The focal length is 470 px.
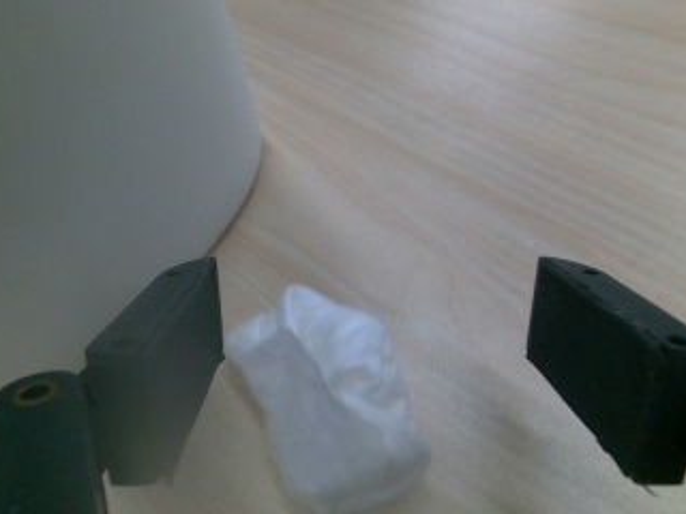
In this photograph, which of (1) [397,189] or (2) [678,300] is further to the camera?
(1) [397,189]

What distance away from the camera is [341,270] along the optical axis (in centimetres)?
15.8

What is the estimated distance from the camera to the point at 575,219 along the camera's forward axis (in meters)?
0.16

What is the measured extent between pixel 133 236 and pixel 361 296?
0.232 feet

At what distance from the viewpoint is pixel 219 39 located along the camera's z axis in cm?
13.7

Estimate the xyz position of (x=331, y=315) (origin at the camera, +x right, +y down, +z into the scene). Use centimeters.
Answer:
(-0.3, 1.4, 11.3)

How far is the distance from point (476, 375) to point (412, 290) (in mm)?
33

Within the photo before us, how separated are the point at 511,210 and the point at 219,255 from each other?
104 mm

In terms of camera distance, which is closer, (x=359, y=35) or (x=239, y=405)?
(x=239, y=405)

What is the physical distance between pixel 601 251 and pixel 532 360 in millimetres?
65

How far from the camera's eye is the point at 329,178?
18.0 centimetres

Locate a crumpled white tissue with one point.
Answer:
(333, 395)

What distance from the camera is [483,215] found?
0.16 meters

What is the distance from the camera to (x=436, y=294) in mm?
149

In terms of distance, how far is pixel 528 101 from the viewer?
189mm

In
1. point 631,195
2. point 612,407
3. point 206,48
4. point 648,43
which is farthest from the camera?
point 648,43

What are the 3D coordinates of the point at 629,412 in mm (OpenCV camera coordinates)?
(44, 24, 73)

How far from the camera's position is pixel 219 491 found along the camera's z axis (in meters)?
0.12
